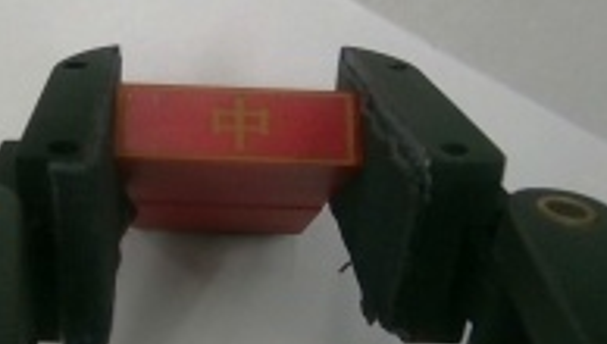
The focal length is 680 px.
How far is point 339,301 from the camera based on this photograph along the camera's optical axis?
131 mm

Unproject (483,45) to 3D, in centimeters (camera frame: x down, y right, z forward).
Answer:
(-2.7, 3.7, 15.4)

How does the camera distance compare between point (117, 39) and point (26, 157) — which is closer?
point (26, 157)

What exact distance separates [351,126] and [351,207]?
0.49 inches

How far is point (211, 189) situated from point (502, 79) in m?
0.076

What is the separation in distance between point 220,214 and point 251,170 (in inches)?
0.71

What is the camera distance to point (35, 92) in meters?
0.129

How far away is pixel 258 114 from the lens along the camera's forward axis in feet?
0.332

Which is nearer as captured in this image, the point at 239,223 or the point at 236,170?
the point at 236,170

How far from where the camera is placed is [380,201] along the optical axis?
0.316 ft

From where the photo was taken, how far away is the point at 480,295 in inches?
3.43

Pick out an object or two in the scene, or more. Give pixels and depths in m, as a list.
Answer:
- small red block (233, 161): 0.098 m

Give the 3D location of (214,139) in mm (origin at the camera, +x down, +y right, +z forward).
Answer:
(-5, -13, 98)

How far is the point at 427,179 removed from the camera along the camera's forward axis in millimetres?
84

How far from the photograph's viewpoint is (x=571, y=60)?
0.516ft

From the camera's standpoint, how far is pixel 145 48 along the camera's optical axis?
0.136m

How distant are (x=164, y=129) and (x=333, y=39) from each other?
0.060 m

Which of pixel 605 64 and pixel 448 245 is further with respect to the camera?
pixel 605 64
